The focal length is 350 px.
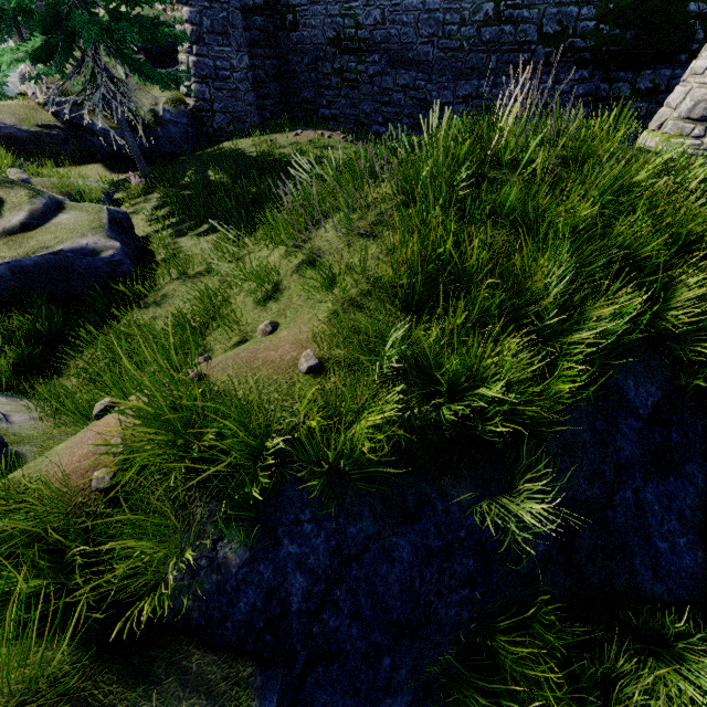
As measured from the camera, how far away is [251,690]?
9.46 ft

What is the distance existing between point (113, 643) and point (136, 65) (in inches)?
592

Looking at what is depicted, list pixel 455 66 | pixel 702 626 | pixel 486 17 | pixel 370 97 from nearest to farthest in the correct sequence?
pixel 702 626 < pixel 486 17 < pixel 455 66 < pixel 370 97

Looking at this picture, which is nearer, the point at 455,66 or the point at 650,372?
the point at 650,372

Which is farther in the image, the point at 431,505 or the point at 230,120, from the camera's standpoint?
the point at 230,120

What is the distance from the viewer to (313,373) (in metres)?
3.77

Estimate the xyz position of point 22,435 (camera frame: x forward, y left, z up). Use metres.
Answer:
(4.84, 4.53, -1.13)

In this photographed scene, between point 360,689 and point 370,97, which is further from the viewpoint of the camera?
point 370,97

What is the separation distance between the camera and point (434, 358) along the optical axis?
3.68m

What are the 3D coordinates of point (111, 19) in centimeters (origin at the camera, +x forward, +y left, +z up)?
(1080, 741, 1021)

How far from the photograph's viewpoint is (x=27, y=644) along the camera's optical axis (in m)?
2.35

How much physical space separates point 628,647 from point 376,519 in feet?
10.00

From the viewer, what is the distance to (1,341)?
7.24 m

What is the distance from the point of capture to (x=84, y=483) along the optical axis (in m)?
3.21

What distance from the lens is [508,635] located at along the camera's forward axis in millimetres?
3408

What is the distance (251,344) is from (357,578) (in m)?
2.92

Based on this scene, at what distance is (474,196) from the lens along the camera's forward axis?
4859mm

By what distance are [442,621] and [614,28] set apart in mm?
18190

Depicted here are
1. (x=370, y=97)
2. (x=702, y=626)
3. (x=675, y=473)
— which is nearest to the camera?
(x=702, y=626)

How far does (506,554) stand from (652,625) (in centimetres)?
176

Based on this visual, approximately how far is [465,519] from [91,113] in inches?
894

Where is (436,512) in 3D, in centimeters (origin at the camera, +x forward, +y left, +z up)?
(352, -83, -158)

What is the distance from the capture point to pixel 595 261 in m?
4.13
